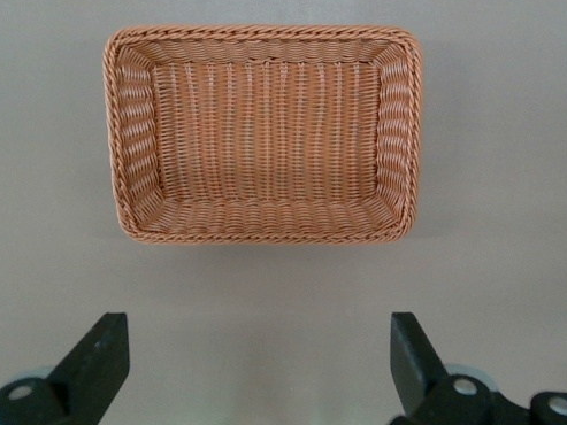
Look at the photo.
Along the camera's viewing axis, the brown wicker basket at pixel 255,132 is 54 cm out.
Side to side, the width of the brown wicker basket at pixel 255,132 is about 24 cm.
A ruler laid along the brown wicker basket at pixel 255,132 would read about 34 cm.
